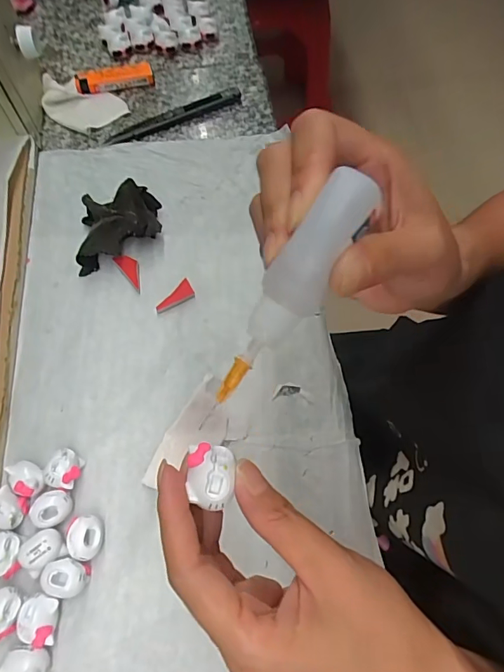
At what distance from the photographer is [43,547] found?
0.906ft

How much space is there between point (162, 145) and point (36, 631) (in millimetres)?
401

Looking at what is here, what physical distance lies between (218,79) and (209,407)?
1.206 feet

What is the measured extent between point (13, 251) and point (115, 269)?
0.273ft

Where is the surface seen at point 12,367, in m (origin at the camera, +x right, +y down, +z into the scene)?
(-0.175, 0.023, 0.334)

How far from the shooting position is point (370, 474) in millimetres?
324

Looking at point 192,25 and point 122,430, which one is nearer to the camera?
point 122,430

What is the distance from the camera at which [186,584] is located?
15.9cm

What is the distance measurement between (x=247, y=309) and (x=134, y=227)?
0.115 meters

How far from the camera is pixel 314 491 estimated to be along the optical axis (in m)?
0.307

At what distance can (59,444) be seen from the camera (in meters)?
0.319

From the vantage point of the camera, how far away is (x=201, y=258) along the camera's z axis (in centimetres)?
38.8

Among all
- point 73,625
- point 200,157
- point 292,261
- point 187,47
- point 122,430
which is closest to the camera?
point 292,261

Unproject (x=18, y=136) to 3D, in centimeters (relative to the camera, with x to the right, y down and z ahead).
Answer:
(-21.4, -18.3, 41.9)

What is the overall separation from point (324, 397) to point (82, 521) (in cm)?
18.0

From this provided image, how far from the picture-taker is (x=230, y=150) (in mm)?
445

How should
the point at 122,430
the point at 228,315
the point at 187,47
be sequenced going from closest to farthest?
the point at 122,430 < the point at 228,315 < the point at 187,47

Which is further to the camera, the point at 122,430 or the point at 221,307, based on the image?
the point at 221,307

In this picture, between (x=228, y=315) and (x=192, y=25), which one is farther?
(x=192, y=25)

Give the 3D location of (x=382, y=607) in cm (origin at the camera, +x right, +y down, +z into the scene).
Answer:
(4.7, 9.7, 16.4)

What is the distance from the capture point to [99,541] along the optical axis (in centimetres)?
28.3

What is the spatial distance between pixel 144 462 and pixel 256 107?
36.5 cm

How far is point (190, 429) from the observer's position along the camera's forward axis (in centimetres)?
31.4
